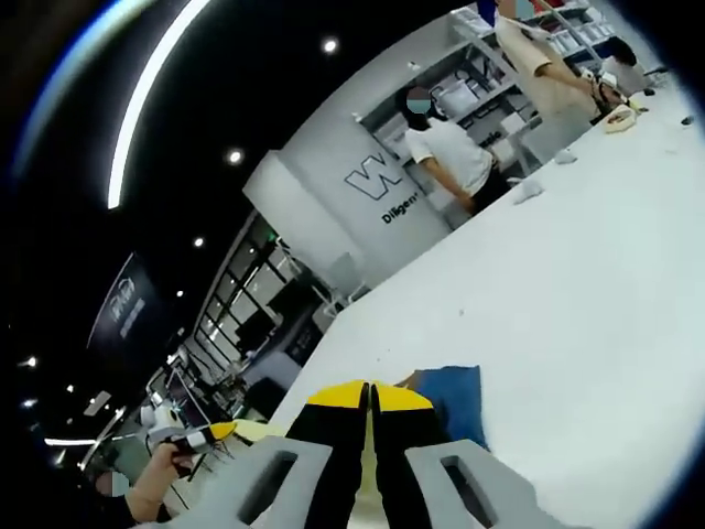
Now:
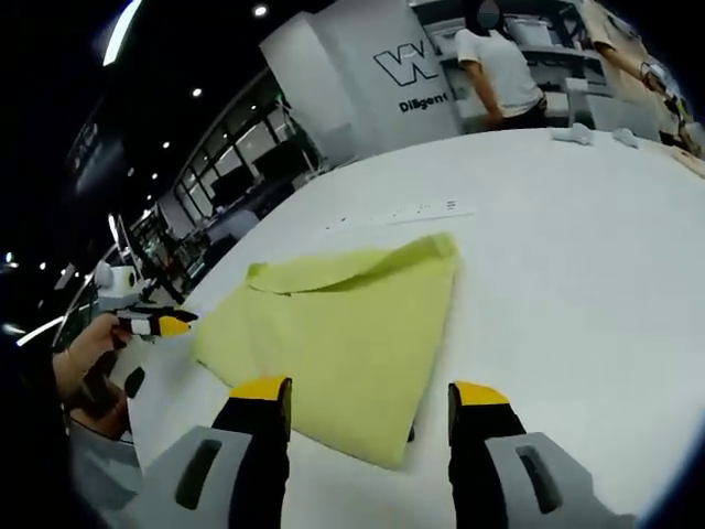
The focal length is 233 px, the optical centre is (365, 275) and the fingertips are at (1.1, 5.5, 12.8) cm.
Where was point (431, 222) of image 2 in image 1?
[450, 336]
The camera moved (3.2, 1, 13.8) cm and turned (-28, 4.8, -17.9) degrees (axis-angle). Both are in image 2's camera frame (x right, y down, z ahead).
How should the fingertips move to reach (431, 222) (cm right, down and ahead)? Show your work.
Same point in image 1: (450, 336)
Lens distortion: too large to triangulate
Depth by eye ≈ 30.3 cm
Right of the camera ≈ 9.0 cm
Down from the camera ≈ -7.3 cm
From the fingertips = (right, down, depth) − fingertips = (9.0, -7.3, 30.3) − (1.1, 5.5, 12.8) = (7.9, -12.8, 17.5) cm
Between the fingers? no
